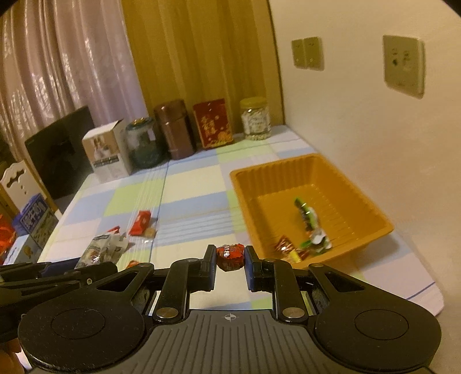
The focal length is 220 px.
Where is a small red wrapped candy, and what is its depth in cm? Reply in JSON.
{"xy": [230, 255], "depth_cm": 12.8}
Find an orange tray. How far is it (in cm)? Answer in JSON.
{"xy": [360, 196], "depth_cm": 31.9}
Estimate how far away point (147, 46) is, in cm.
55.8
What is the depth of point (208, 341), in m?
0.046
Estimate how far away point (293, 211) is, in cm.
41.5
